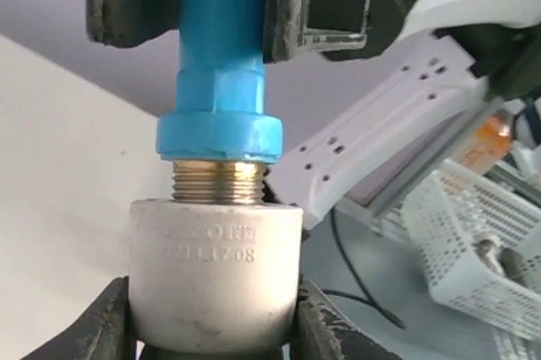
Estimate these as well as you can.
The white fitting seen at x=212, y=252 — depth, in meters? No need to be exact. 0.12 meters.
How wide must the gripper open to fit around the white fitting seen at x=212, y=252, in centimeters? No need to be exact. 4 centimeters.
